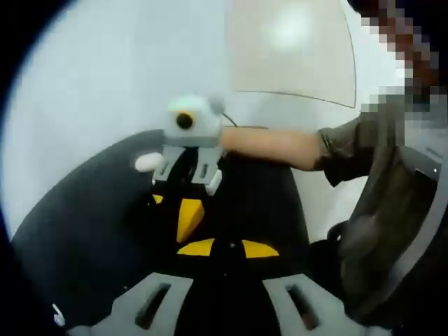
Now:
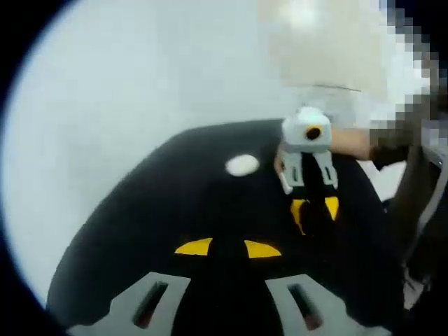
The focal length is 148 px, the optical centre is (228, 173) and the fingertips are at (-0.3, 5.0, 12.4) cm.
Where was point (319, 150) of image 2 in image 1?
[201, 144]
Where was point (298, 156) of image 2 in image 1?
[179, 150]
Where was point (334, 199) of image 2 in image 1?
[196, 203]
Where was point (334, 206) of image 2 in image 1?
[192, 210]
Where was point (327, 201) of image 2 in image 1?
[184, 203]
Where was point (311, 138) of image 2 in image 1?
[185, 128]
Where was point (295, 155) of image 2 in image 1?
[176, 149]
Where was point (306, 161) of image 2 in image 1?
[184, 155]
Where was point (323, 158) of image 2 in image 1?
[207, 154]
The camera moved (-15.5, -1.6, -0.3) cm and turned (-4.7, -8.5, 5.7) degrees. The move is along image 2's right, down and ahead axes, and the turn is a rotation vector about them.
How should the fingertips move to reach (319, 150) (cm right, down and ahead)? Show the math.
Match in image 1: (201, 144)
Lens distortion: too large to triangulate
Depth ≈ 20.2 cm
Right of the camera ≈ 14.5 cm
Down from the camera ≈ -3.5 cm
From the fingertips = (right, down, depth) - fingertips = (14.5, -3.5, 20.2) - (-0.3, 5.0, 12.4) = (14.8, -8.5, 7.8) cm
Between the fingers? no
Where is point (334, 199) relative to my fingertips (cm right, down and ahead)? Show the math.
Match in image 1: (196, 203)
Lens distortion: too large to triangulate
Depth ≈ 16.2 cm
Right of the camera ≈ 14.6 cm
Down from the camera ≈ 3.7 cm
From the fingertips = (right, down, depth) - fingertips = (14.6, 3.7, 16.2) - (-0.3, 5.0, 12.4) = (14.9, -1.3, 3.8) cm
Between the fingers? no
